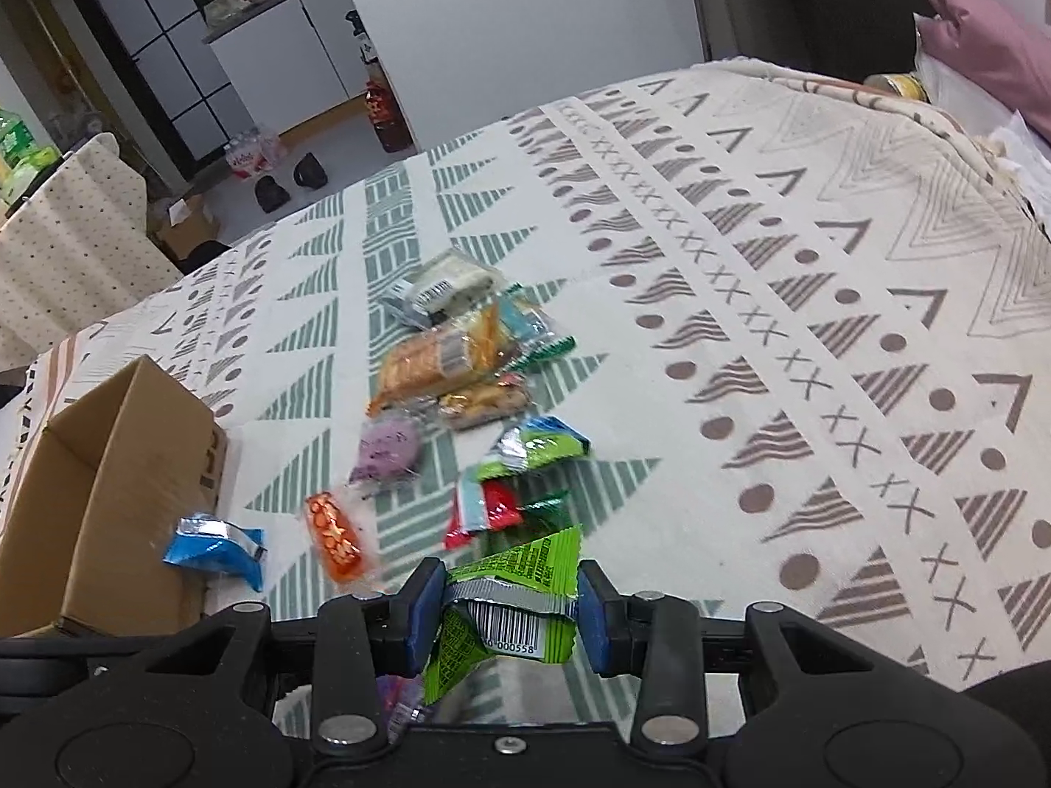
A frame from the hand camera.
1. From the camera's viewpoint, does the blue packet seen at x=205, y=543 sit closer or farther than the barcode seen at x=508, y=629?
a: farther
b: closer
a: farther
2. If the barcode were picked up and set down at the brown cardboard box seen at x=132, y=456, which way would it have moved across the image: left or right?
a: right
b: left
b: left
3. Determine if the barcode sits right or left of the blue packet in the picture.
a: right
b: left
a: right
